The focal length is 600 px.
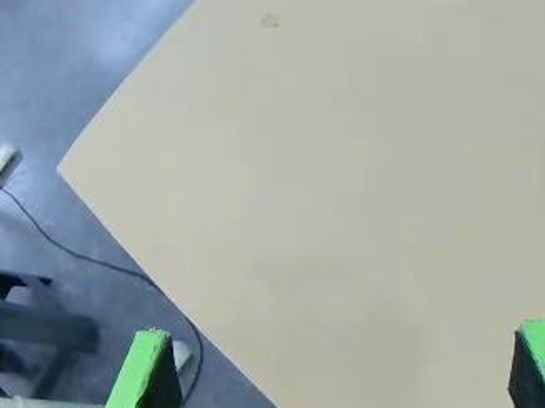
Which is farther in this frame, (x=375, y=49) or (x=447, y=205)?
(x=375, y=49)

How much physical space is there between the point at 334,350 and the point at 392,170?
152 mm

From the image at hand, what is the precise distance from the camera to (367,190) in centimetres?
48.8

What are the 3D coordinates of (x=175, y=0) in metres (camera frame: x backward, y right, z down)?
(-1.933, -0.334, -0.673)

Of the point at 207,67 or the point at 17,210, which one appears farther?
the point at 17,210

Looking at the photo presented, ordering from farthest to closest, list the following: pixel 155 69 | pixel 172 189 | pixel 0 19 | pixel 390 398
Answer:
pixel 0 19
pixel 155 69
pixel 172 189
pixel 390 398

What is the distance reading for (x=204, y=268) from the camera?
523 millimetres

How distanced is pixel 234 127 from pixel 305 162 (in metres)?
0.084

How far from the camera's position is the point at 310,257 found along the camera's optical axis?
48.8 cm

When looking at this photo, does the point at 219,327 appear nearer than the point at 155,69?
Yes

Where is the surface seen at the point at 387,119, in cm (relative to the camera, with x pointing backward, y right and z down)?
(-50.1, 9.7, -7.2)

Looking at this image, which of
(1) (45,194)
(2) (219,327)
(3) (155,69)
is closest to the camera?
(2) (219,327)

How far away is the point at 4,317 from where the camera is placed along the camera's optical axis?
1.362 m

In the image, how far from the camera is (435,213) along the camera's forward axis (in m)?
0.459

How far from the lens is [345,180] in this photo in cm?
49.8

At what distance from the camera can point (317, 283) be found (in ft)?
1.570

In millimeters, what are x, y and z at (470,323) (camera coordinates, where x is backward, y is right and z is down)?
(-421, 144, 89)

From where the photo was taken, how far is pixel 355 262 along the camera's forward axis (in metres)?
0.472

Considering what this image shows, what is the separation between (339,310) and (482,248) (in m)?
0.120

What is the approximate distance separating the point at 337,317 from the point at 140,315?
122.3 centimetres

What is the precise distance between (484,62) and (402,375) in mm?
268

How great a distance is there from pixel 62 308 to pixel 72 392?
0.246 metres

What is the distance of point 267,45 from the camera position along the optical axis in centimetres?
57.5
